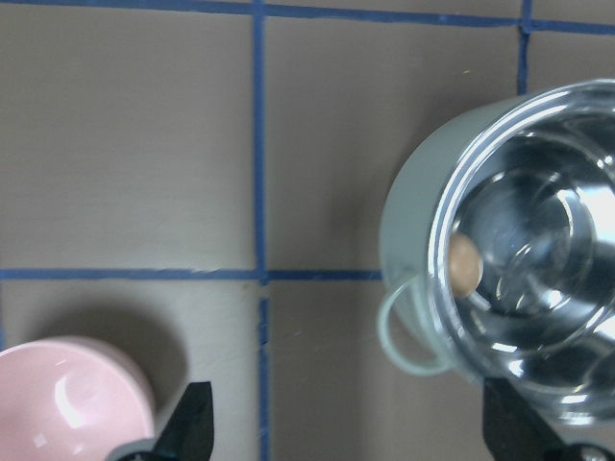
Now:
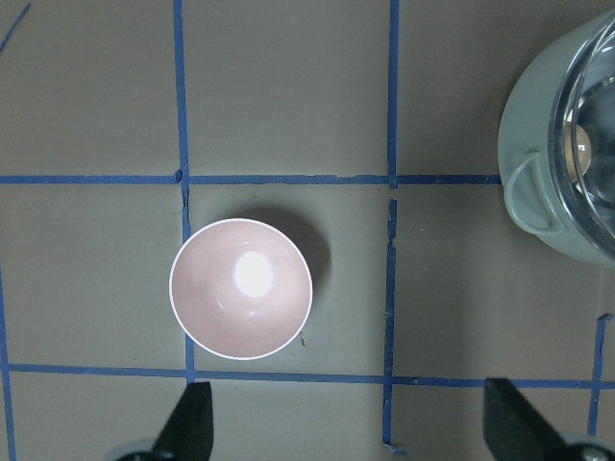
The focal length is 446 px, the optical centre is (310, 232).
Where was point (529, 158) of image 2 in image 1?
[406, 283]
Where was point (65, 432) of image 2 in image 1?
out of view
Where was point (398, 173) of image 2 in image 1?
[268, 267]
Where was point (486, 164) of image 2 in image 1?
[371, 258]
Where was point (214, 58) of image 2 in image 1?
[30, 120]
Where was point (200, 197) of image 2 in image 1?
[14, 295]
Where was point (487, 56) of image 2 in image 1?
[370, 133]
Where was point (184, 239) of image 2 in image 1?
out of view
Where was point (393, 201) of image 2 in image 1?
[263, 300]
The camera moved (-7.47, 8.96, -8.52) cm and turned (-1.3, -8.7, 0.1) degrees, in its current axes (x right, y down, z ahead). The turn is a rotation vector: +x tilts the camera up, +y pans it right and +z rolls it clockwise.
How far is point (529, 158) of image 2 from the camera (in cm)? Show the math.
Same point in image 1: (406, 283)
Lens distortion: small
With the camera's turn undone = (406, 283) rotated by (1.3, 8.7, -0.1) degrees = (480, 275)
Shift in y = 275 - 158 = 117 px
Pixels from centre = 275 - 232 = 43 px
Depth = (focal length * move down - pixels from centre * move ahead) / shift = (446 * 8.96 - 43 * (-8.52)) / 117 = (3996.16 - (-366.36)) / 117 = 4362.52 / 117 = 37.3 cm
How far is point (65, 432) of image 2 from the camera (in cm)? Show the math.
Same point in image 1: out of view, so can't triangulate
Estimated depth: about 57.1 cm
